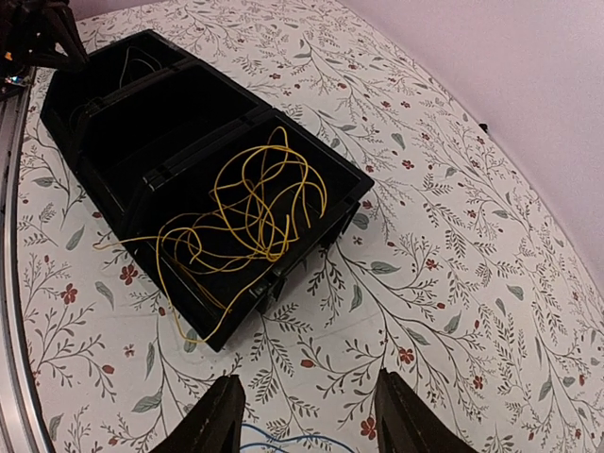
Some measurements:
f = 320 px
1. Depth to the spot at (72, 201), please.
28.2 cm
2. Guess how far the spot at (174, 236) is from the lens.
28.0 cm
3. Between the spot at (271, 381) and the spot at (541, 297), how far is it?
35.3 cm
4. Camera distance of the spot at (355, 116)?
43.4 cm
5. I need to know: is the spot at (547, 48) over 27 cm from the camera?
yes
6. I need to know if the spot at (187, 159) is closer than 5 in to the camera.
no
